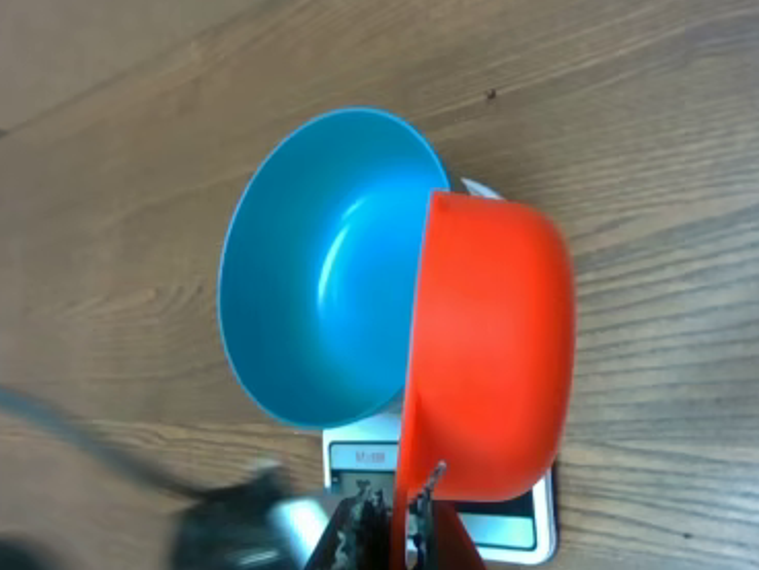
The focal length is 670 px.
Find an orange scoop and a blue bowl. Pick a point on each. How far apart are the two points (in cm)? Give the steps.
Orange scoop: pixel (492, 305), depth ≈ 11.4 cm
Blue bowl: pixel (328, 225), depth ≈ 42.0 cm
Difference in the image plane ≈ 8.1 cm
Depth difference = 42.0 − 11.4 = 30.6 cm
Distance = √(difference in the image plane² + depth difference²) = √(8.1² + 30.6²) = 31.7 cm
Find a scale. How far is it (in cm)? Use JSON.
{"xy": [511, 527], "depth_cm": 34.8}
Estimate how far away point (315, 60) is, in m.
0.539
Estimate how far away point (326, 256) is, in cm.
42.4
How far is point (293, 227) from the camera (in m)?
0.412
